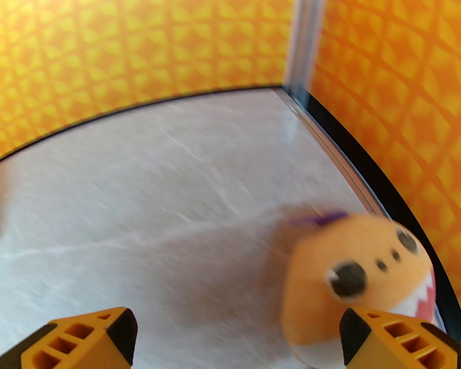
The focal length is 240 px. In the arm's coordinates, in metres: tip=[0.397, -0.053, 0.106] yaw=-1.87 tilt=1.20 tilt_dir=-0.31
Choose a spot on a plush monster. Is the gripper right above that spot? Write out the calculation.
Plush monster: at (353, 274)
Where the gripper would land: (231, 344)
Offset right in the picture ≈ 0.065 m
Offset up in the picture ≈ 0.023 m
Picture right, in the arm's axes = (cos(yaw), sin(yaw)) = (cos(-1.87), sin(-1.87)) = (-0.295, -0.956)
Picture up, in the arm's axes = (-sin(yaw), cos(yaw)) = (0.956, -0.295)
Move = offset right × picture right + offset up × picture up = 0.065 × (-0.295, -0.956) + 0.023 × (0.956, -0.295) = (0.003, -0.069) m
New position = tip + move = (0.397, -0.053) + (0.003, -0.069) = (0.400, -0.122) m
Distance to move = √(0.003² + (-0.069)²) = 0.069 m
Lined up (within 0.02 m)? 0.069 ≥ 0.02, so no
